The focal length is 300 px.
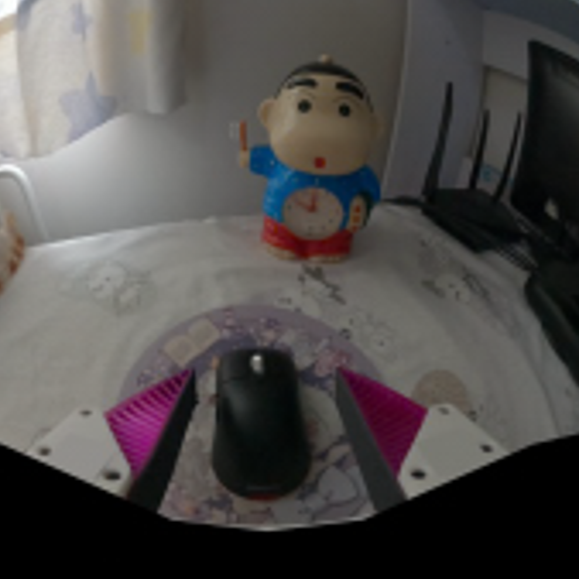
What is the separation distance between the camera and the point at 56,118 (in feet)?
0.94

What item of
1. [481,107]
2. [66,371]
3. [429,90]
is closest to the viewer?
[66,371]

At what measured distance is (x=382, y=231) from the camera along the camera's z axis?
42.3cm

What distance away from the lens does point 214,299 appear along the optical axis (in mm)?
297

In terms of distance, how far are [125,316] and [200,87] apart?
17.75 inches

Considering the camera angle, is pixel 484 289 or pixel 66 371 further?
pixel 484 289

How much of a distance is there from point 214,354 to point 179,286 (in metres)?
0.10

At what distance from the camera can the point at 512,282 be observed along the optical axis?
1.210 feet

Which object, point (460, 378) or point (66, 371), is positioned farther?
point (460, 378)

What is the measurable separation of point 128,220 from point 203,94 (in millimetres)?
327

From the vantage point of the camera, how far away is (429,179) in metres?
0.44

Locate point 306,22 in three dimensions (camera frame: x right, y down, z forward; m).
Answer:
(0.046, -0.513, 0.405)

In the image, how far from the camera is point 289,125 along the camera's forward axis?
9.54 inches

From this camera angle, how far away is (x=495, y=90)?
0.52m

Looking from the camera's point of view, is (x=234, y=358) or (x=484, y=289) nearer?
(x=234, y=358)

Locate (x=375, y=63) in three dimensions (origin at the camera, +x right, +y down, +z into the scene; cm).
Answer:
(20.0, -48.3, 49.5)

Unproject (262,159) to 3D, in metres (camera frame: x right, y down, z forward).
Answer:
(-0.029, -0.142, 0.305)

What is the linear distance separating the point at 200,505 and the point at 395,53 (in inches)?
31.72

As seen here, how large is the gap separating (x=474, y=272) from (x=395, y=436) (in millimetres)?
373

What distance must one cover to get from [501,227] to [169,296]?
0.55 meters

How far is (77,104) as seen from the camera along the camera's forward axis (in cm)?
31.1

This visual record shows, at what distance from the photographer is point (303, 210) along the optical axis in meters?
0.31

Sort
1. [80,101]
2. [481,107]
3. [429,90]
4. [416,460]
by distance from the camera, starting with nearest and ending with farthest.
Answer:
[416,460] → [80,101] → [429,90] → [481,107]
